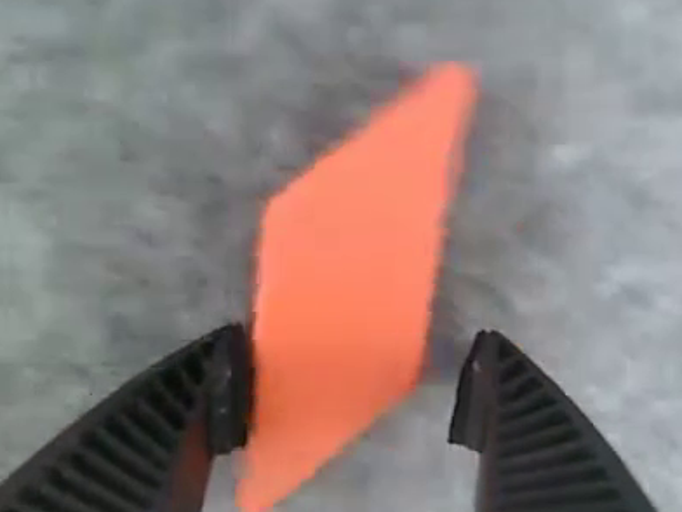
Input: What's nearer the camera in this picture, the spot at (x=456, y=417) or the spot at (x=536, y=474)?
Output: the spot at (x=536, y=474)
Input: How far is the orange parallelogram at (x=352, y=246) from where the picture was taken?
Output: around 11.1 centimeters
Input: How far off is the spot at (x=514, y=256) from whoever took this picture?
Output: around 12.4 centimeters
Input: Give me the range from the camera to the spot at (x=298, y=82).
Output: around 11.4 centimeters
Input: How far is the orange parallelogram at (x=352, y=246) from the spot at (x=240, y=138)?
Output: around 2.3 centimeters
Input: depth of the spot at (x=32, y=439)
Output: around 11.7 centimeters
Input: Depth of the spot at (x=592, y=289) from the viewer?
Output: around 12.7 centimeters
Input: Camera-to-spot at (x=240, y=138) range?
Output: around 11.4 centimeters
